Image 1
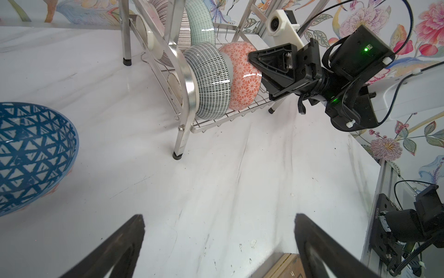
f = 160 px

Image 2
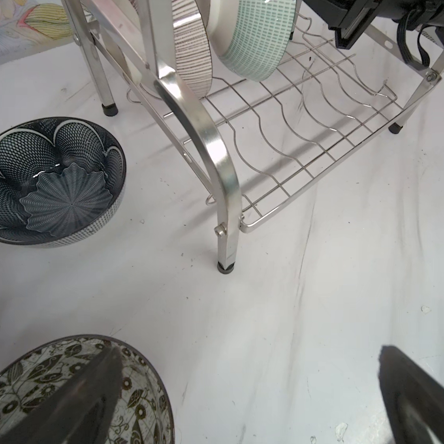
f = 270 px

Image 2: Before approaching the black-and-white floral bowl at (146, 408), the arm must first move 7 cm to the left and 11 cm down.
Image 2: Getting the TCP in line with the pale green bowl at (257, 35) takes 1 cm to the right and 11 cm up.
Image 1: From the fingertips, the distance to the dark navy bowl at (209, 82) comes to 16 cm.
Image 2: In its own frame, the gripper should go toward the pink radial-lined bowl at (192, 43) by 4 cm to the left and 10 cm up.
